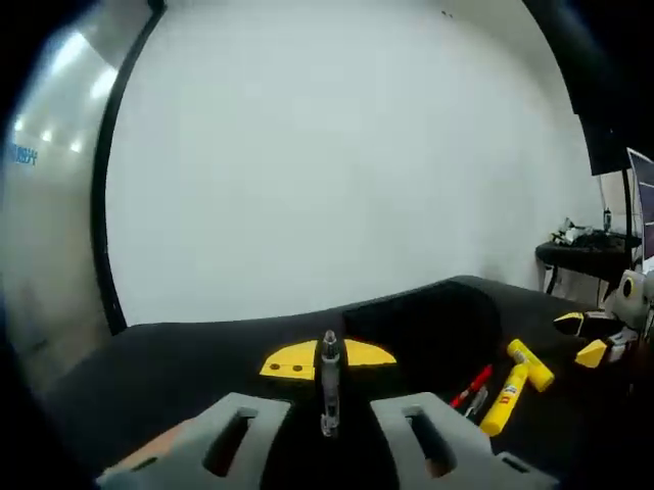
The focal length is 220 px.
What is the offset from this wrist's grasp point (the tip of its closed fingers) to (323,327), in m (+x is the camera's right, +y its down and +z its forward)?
(-0.016, 0.140, 0.354)

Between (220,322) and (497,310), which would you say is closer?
(497,310)

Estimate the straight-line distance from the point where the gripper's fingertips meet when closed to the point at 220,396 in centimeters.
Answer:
27.2

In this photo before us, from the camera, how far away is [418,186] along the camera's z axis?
619mm

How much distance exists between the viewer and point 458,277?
0.666 m

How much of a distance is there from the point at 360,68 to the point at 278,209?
555mm

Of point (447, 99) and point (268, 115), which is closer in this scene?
point (268, 115)

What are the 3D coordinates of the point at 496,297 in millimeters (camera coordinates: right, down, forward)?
(432, 138, 435)

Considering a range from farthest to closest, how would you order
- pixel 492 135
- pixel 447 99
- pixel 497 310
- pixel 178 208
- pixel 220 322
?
pixel 492 135
pixel 447 99
pixel 220 322
pixel 178 208
pixel 497 310

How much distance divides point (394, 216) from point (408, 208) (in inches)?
2.10

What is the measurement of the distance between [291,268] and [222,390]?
14.16 inches

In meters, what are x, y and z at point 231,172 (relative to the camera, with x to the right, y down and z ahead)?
(-0.264, -0.193, 0.505)

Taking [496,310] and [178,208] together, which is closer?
[496,310]

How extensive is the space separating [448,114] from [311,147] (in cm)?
54.7

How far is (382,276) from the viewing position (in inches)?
24.50

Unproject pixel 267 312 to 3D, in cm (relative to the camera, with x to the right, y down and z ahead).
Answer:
(-17.8, 18.7, 55.9)

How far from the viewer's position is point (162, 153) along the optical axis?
447 mm

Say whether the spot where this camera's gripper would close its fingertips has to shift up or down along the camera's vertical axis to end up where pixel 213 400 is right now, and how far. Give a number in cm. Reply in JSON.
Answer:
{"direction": "down", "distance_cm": 18.4}

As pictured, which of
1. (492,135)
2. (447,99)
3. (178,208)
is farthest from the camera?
(492,135)

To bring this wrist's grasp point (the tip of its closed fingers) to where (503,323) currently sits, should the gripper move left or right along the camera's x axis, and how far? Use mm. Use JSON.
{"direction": "right", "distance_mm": 354}

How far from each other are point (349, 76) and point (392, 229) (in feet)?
1.710

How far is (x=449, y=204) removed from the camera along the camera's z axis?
0.648 meters

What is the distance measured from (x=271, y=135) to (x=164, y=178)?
0.336 meters

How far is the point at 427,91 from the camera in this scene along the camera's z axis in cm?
59.6

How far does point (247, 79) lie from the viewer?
18.87 inches

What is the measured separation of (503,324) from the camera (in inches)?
12.37

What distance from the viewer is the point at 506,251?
2.442ft
